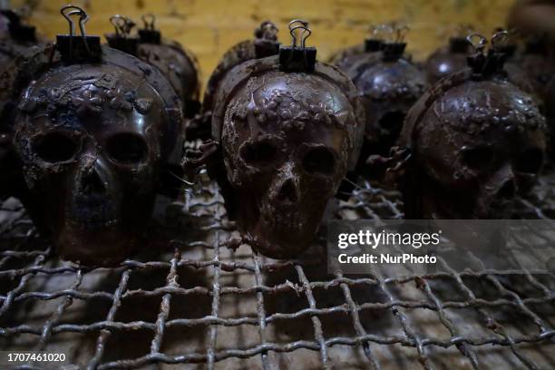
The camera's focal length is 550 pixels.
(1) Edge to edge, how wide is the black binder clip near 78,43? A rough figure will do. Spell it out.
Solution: Thirty millimetres
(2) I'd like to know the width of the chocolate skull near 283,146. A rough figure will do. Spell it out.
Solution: Ninety-five millimetres
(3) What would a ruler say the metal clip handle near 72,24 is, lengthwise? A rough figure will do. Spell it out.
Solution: Thirty-four millimetres
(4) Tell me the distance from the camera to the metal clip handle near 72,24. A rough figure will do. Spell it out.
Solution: Three hundred seventy-one millimetres
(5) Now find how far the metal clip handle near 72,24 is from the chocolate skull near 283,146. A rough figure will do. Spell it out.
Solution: One hundred sixty-six millimetres
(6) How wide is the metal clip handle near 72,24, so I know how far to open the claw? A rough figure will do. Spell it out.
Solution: Fourteen millimetres
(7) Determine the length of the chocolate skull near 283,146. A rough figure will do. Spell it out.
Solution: One hundred thirty-eight millimetres
